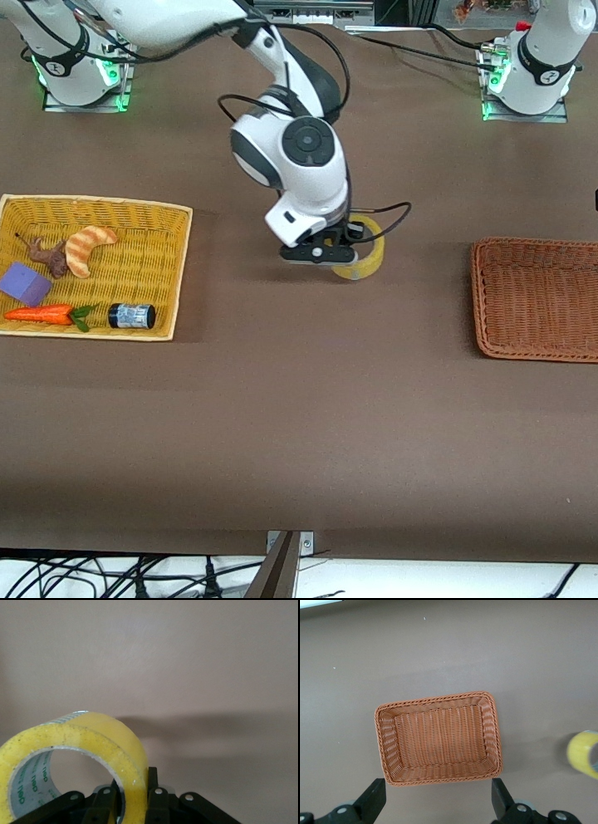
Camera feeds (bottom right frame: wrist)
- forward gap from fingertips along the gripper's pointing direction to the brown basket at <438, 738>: 15 inches
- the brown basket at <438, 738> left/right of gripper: Left
